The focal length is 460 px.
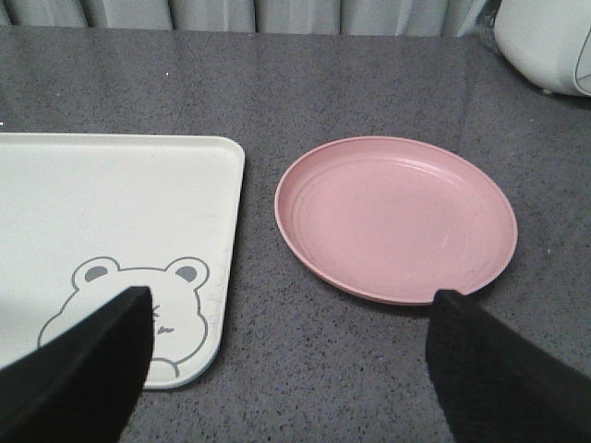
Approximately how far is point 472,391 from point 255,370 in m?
0.233

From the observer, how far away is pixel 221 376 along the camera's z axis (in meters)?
0.309

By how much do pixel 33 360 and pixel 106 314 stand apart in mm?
19

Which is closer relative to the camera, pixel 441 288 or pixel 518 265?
pixel 441 288

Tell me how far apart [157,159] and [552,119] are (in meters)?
0.451

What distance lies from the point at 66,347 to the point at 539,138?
0.540 metres

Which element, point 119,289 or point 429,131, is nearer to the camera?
point 119,289

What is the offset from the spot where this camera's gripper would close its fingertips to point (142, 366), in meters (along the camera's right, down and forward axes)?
(-0.037, 0.008, -0.008)

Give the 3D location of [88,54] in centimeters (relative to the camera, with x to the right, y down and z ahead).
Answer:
(-29.0, -21.6, 64.9)

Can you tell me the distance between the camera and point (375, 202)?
0.423 m

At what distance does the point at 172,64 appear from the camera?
631mm

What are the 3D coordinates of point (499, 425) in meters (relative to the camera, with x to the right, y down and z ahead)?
(0.039, 0.041, 0.088)

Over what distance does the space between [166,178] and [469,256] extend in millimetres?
283

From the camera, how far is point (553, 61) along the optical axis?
535 millimetres

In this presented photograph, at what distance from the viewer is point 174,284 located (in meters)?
0.356

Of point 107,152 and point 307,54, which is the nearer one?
point 107,152

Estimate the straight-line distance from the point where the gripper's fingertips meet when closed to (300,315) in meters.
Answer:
0.228

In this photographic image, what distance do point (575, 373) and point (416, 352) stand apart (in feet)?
0.835

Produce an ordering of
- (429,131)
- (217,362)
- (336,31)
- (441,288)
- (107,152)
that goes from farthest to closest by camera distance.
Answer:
(336,31)
(429,131)
(107,152)
(441,288)
(217,362)

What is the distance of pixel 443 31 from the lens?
2.329ft

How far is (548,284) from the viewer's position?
14.47 inches

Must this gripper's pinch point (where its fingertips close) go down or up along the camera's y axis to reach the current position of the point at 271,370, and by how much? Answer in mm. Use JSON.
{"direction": "down", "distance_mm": 80}

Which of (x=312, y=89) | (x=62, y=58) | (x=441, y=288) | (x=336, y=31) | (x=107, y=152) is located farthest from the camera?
(x=336, y=31)

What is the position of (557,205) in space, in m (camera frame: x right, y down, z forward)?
(0.246, -0.003, 0.435)

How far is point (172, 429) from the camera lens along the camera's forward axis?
284mm

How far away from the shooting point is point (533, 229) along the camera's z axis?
41.1cm

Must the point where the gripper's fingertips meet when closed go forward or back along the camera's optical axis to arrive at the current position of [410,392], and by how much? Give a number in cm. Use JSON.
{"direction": "forward", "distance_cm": 18.2}
